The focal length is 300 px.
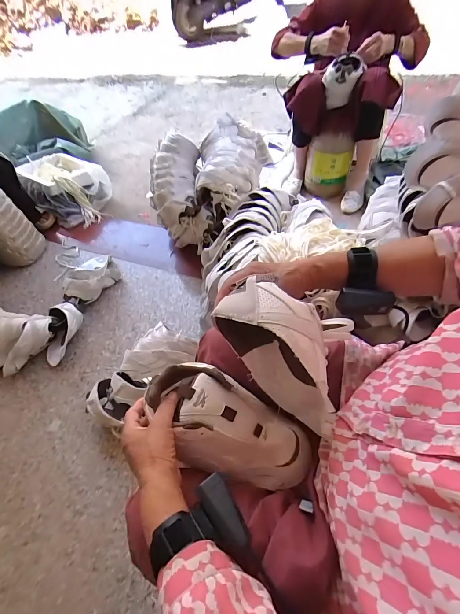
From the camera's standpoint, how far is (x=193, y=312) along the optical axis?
3.354ft

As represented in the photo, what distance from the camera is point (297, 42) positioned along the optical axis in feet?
4.399

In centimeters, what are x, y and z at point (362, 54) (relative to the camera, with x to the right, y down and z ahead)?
(51.0, -97.1, 114.5)

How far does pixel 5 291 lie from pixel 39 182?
530 mm

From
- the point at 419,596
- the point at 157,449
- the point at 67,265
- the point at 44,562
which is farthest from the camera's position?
the point at 67,265

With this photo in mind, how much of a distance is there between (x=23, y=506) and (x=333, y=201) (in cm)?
160.9

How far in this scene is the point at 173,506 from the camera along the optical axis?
0.295 m

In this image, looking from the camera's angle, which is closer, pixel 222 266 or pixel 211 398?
pixel 211 398

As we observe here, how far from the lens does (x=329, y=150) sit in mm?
1360

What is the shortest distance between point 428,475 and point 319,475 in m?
0.207

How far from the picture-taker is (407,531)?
20.4 centimetres

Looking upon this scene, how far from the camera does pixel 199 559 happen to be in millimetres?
256

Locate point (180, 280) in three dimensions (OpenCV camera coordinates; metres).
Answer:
(-0.189, -0.100, 1.137)

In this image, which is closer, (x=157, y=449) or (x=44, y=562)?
(x=157, y=449)

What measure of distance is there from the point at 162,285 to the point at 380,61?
4.377 ft

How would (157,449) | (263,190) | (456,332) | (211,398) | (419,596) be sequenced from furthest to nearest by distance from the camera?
(263,190), (211,398), (157,449), (456,332), (419,596)

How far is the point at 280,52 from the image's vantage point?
142.5 centimetres

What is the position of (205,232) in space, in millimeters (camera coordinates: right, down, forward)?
(-94, -283, 1129)

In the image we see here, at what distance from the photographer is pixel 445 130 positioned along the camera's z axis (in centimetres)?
54.7

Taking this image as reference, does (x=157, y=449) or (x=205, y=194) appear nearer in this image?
(x=157, y=449)

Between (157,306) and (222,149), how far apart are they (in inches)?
23.44

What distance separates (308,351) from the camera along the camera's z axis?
32.6 centimetres

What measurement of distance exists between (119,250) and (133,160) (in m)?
0.864
